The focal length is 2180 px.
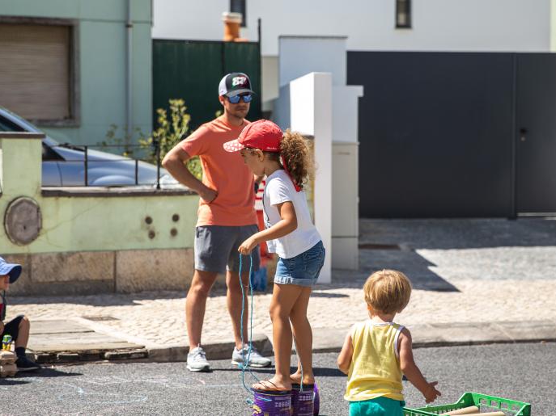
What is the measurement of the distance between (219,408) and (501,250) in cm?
1582

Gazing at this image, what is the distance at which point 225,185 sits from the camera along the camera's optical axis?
45.0 ft

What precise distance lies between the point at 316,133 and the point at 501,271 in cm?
324

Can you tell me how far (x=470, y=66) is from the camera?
110ft

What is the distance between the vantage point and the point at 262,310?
1839cm

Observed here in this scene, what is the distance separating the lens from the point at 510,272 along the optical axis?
77.9 feet

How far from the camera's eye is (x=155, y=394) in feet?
40.8

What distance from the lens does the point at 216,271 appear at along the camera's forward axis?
543 inches

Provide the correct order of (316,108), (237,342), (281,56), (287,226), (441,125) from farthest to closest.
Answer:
(441,125) → (281,56) → (316,108) → (237,342) → (287,226)

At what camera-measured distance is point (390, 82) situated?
3328 cm

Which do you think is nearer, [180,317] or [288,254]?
[288,254]

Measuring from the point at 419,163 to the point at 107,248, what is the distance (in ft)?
46.9

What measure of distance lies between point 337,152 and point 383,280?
14691mm

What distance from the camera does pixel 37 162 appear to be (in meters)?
19.3

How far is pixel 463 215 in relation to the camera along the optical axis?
111 feet

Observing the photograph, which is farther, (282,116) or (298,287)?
(282,116)

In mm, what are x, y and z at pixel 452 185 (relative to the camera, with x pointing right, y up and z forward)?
(2700, 352, 33791)

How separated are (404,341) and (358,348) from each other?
0.24 m

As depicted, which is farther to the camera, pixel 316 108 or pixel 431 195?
pixel 431 195

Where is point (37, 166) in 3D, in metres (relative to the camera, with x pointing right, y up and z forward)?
(-2.14, 0.37, 19.34)

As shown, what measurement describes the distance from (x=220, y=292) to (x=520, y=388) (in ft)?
24.9

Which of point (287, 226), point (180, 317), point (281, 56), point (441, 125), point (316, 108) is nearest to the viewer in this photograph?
point (287, 226)

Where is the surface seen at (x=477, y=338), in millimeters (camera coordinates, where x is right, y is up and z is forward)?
(1502, -989, 16433)
